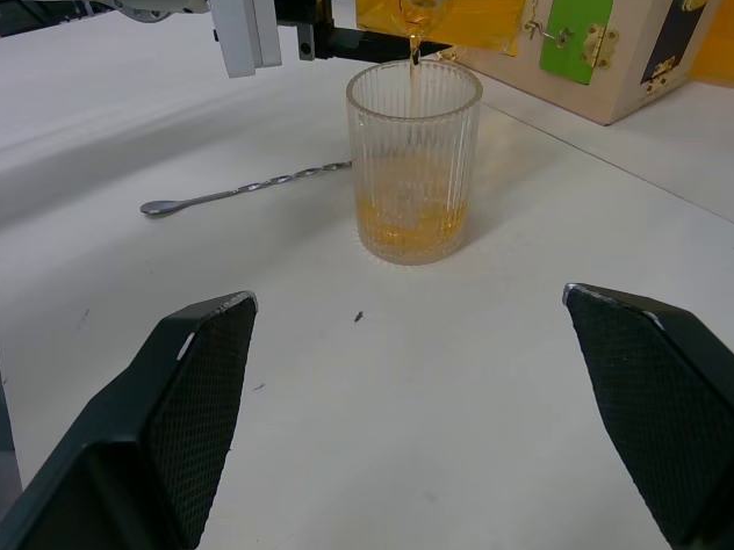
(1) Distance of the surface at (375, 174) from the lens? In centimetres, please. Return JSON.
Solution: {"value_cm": 23.8}
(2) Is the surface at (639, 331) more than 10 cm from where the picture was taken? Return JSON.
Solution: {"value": false}
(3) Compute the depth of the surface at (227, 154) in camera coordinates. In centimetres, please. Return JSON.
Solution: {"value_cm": 35.8}
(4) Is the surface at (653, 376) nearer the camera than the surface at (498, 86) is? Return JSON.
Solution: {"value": true}
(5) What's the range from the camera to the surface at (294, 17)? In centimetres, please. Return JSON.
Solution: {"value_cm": 25.8}
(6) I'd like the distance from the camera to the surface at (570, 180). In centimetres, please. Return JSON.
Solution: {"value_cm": 31.7}
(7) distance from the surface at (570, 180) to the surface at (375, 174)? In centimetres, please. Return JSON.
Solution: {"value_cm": 16.0}
